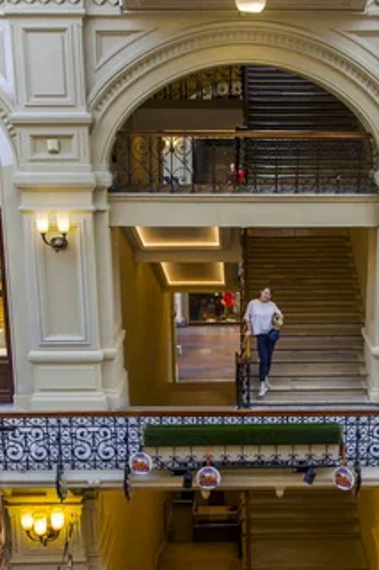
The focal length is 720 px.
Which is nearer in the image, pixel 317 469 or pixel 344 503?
pixel 317 469

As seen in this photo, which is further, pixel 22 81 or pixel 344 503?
pixel 344 503

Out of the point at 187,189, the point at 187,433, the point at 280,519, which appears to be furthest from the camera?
the point at 280,519

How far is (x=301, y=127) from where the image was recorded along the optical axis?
1189 cm

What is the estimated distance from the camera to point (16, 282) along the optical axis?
9260 millimetres

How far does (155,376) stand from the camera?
1517cm

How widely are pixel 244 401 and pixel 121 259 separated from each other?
10.2ft

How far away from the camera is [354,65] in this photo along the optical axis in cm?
860

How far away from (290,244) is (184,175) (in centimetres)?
289

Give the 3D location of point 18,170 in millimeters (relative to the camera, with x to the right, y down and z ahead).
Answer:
(-2031, -1371, 8894)

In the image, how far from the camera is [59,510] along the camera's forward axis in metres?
9.07

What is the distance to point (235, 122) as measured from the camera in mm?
12557

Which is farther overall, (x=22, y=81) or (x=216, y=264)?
(x=216, y=264)

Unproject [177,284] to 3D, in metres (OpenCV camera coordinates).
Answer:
(-0.27, -0.02, 16.72)

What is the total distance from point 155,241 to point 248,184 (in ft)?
9.82

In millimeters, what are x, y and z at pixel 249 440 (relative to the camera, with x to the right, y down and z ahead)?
(670, 1718, 7936)

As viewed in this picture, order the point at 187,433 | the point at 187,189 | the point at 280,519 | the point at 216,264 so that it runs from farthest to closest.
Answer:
the point at 216,264, the point at 280,519, the point at 187,189, the point at 187,433

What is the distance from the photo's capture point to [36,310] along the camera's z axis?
9.10 m

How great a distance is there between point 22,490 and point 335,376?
445 centimetres

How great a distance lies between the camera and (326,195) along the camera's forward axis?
8.89 meters

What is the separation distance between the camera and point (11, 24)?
864 cm

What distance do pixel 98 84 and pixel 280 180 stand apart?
9.66 ft

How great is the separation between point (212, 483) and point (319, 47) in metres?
5.22
